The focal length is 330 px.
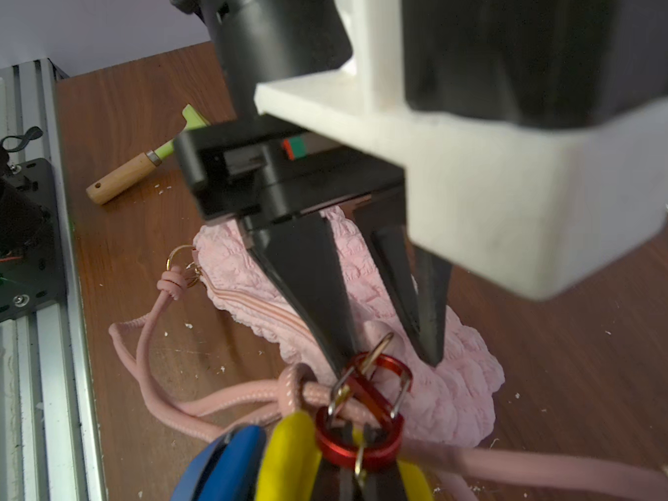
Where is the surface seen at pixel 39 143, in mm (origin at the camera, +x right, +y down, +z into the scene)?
(-421, -143, 479)

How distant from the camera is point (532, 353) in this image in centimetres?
36.3

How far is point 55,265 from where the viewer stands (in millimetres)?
382

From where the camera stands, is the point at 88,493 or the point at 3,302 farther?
the point at 3,302

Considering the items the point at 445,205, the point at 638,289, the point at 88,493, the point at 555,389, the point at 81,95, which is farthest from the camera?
the point at 81,95

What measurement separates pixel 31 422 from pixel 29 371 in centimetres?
4.7

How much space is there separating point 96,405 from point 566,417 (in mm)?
459

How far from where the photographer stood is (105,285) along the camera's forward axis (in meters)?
0.38

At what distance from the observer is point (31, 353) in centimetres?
34.8

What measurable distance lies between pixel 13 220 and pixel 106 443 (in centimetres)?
24.8

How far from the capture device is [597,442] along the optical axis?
0.32 meters

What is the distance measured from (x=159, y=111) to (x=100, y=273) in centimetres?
27.3

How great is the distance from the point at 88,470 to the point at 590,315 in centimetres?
53.9

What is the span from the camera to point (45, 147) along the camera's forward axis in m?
0.48

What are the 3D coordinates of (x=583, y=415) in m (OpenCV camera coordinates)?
(0.249, 0.153, 0.332)

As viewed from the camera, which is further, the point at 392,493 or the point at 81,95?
the point at 81,95

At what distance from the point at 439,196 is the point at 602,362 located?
0.43 m

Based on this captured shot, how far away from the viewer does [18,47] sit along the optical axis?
21.18 inches

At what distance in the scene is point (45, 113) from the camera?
510 mm

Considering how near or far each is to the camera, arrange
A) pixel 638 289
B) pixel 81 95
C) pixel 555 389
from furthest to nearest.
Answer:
pixel 81 95
pixel 638 289
pixel 555 389

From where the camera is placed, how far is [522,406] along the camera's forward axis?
335mm

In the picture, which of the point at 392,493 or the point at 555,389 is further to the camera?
the point at 555,389

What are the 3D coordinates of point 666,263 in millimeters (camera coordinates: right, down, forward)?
(434, 16, 428)
